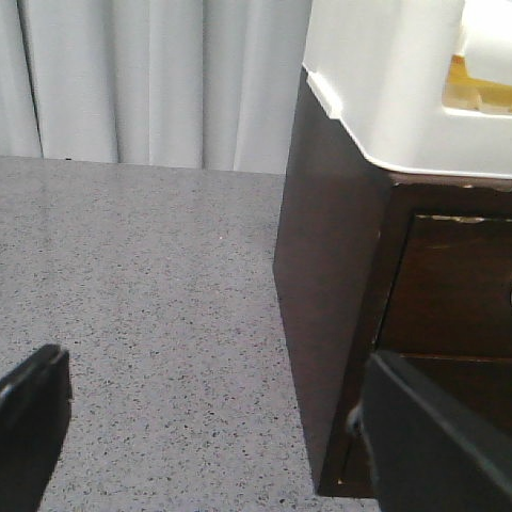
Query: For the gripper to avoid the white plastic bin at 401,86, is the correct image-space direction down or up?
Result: down
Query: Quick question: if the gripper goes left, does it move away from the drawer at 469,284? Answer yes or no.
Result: Yes
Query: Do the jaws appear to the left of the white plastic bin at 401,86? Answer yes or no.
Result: Yes
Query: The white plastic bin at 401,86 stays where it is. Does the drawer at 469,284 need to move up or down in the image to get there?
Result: up
